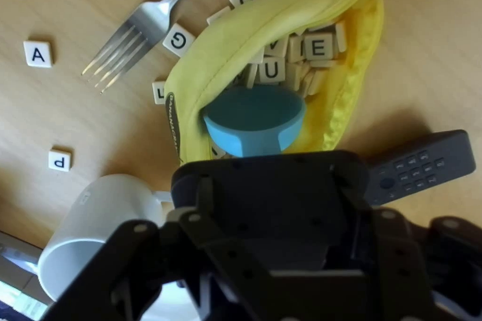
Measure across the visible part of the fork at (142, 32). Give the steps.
Actual size ≈ 2.7 cm
Edge pixels: (128, 18), (155, 44)
Size in the image = √((155 - 128)² + (44 - 18)²) = 37 px
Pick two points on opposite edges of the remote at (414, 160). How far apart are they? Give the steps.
Actual size ≈ 4.3 cm
Edge pixels: (408, 142), (424, 189)
Size in the image = √((424 - 408)² + (189 - 142)²) = 50 px
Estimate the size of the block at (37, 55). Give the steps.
Actual size ≈ 1.9 cm
Edge pixels: (37, 41), (37, 67)
Size in the image = 67 - 41 = 26 px
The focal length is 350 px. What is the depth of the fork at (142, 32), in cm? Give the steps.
Depth = focal length · actual size / size in the image = 350 · 2.7 / 37 = 25.5 cm
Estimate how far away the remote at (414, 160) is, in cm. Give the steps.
Depth = focal length · actual size / size in the image = 350 · 4.3 / 50 = 30.1 cm
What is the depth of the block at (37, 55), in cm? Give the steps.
Depth = focal length · actual size / size in the image = 350 · 1.9 / 26 = 25.6 cm
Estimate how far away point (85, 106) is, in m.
0.29
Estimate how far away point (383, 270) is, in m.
0.09
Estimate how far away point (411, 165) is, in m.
0.28
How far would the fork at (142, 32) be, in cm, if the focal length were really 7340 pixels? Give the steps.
Depth = focal length · actual size / size in the image = 7340 · 2.7 / 37 = 535.6 cm
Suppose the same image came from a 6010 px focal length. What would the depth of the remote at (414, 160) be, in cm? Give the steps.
Depth = focal length · actual size / size in the image = 6010 · 4.3 / 50 = 516.9 cm
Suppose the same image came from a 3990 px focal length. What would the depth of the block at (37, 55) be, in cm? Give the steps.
Depth = focal length · actual size / size in the image = 3990 · 1.9 / 26 = 291.6 cm
